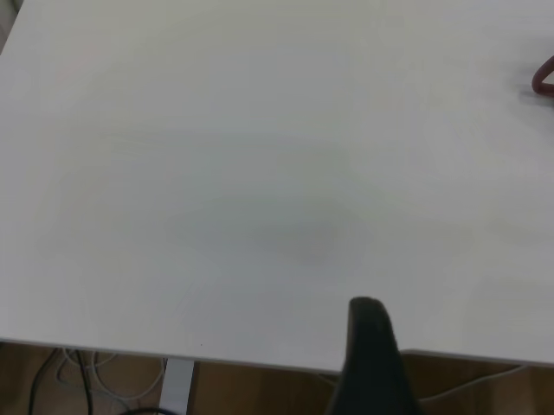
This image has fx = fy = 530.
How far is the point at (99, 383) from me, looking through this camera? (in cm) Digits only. 155.6
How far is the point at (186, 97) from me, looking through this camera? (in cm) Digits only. 56.8
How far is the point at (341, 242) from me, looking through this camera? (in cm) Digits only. 49.9
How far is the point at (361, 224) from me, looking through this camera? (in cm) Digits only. 50.8
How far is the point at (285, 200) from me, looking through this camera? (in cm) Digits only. 51.7
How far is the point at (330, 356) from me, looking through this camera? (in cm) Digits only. 9.9
